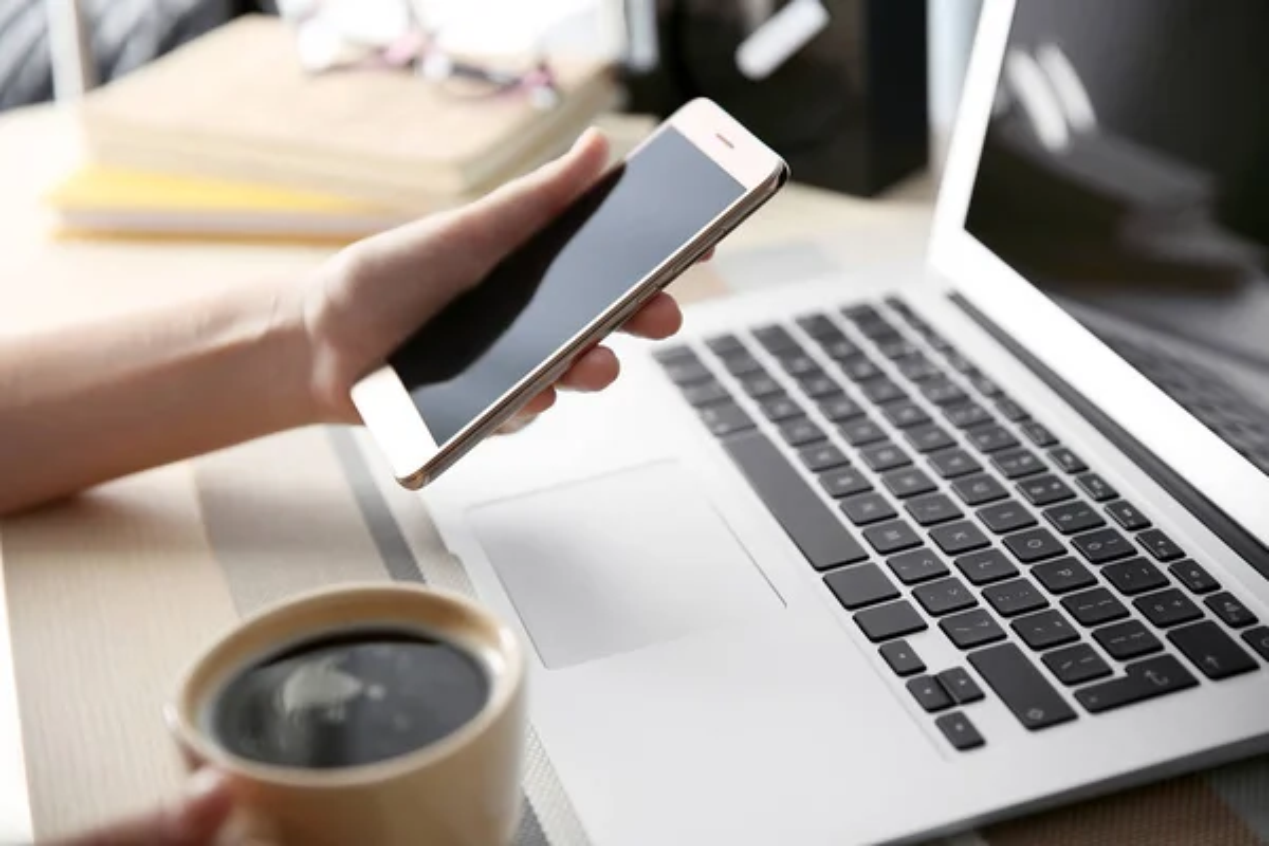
Q1. What would the notebook at pixel (324, 121) measure tip to tip?
A1. Maybe 0.231 m.

Q2. What's the distance to the smartphone at pixel (567, 290) from the camera position?
A2. That's 0.797 m.

Q3. What is the real-world size of the smartphone at pixel (567, 290) at its longest?
A3. 0.158 m or so.

Q4. Estimate how far from the lens the notebook at pixel (324, 121) is.
A4. Around 1.047 m.

